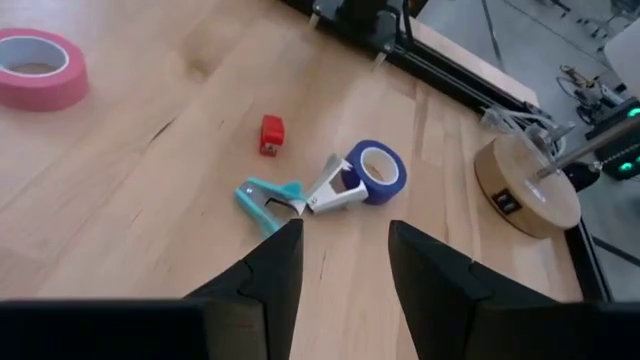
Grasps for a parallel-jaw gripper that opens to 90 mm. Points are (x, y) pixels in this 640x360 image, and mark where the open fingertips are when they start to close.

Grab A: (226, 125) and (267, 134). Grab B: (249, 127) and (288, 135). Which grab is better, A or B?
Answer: B

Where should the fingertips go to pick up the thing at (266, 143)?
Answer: [[248, 132], [289, 139]]

